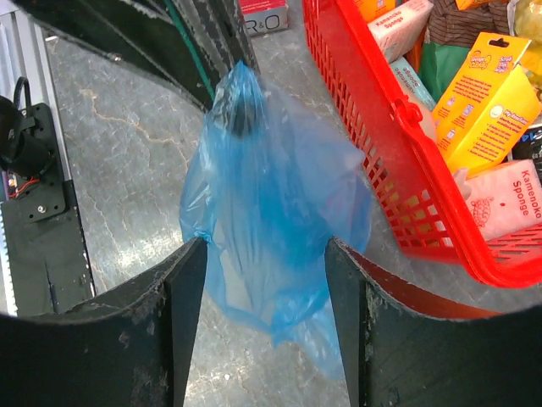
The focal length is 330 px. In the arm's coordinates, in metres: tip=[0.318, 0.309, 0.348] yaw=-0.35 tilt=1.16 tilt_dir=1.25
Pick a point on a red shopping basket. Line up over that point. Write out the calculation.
Red shopping basket: pixel (398, 170)
Going straight down, the gripper lands at: (264, 243)
Offset right in the image ≈ 0.128 m
Offset up in the image ≈ 0.103 m
Image right, in the arm's axes = (cos(yaw), sin(yaw)) = (cos(-0.35), sin(-0.35)) = (0.939, -0.343)
Image up, in the arm's axes = (-sin(yaw), cos(yaw)) = (0.343, 0.939)
Move = offset right · image right + offset up · image up = 0.128 · (0.939, -0.343) + 0.103 · (0.343, 0.939) = (0.156, 0.053) m
Goal = tip + move = (0.318, 0.309) + (0.156, 0.053) = (0.474, 0.362) m
Distance to move = √(0.156² + 0.053²) = 0.165 m
Lined up before moving (within 0.02 m)? 0.165 ≥ 0.02, so no
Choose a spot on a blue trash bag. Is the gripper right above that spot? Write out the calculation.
Blue trash bag: pixel (271, 212)
Going straight down, the gripper lands at: (264, 243)
Offset right in the image ≈ 0.005 m
Offset up in the image ≈ 0.008 m
Image right, in the arm's axes = (cos(yaw), sin(yaw)) = (cos(-0.35), sin(-0.35)) = (0.939, -0.343)
Image up, in the arm's axes = (-sin(yaw), cos(yaw)) = (0.343, 0.939)
Move = offset right · image right + offset up · image up = 0.005 · (0.939, -0.343) + 0.008 · (0.343, 0.939) = (0.007, 0.006) m
Goal = tip + move = (0.318, 0.309) + (0.007, 0.006) = (0.325, 0.315) m
Distance to move = √(0.007² + 0.006²) = 0.009 m
Lined up (within 0.02 m)? 0.009 < 0.02, so yes
